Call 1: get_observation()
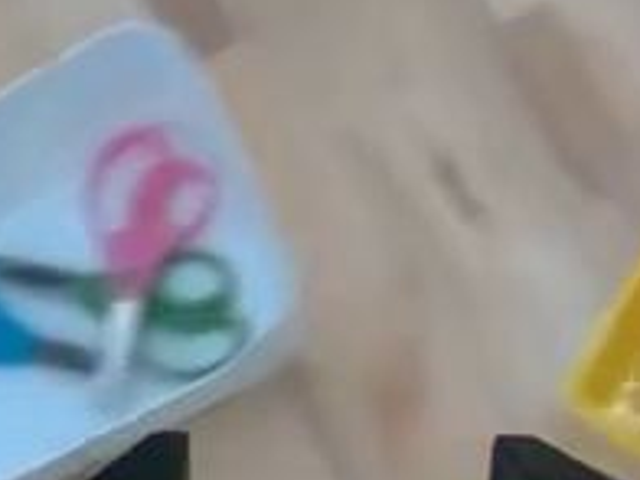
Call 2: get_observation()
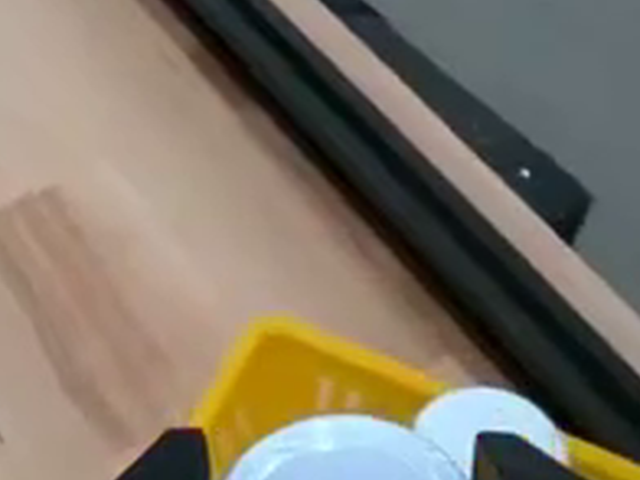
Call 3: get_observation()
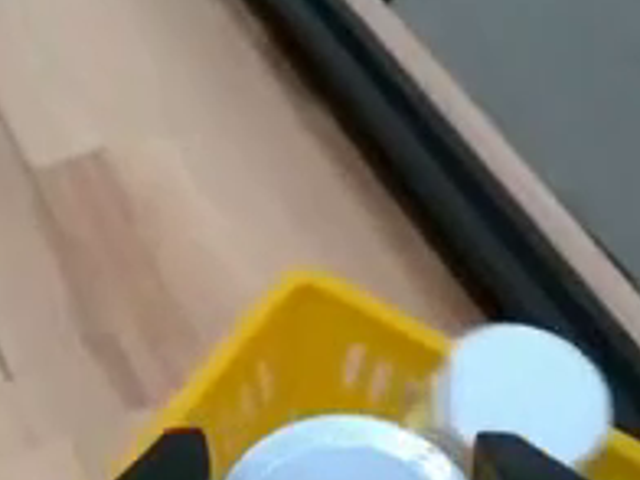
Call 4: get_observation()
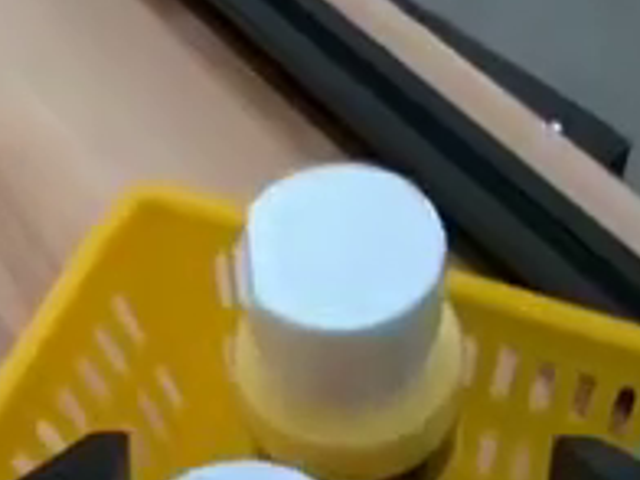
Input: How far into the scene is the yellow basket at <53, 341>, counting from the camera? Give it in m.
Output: 0.184 m
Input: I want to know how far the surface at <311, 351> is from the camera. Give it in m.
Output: 0.129 m
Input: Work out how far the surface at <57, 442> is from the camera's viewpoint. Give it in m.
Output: 0.188 m
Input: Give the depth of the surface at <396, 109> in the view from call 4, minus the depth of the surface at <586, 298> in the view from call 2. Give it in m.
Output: -0.050 m
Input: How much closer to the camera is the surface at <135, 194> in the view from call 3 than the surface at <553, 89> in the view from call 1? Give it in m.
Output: 0.142 m
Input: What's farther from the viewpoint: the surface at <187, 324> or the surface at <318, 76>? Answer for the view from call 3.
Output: the surface at <318, 76>
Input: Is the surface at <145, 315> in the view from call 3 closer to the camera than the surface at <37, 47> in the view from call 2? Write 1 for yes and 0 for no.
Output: 1
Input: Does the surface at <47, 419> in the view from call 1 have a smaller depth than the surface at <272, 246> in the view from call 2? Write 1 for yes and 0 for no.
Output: 0
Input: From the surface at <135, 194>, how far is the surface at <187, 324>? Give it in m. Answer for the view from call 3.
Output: 0.051 m
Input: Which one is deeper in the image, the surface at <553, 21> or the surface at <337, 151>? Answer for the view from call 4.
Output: the surface at <553, 21>
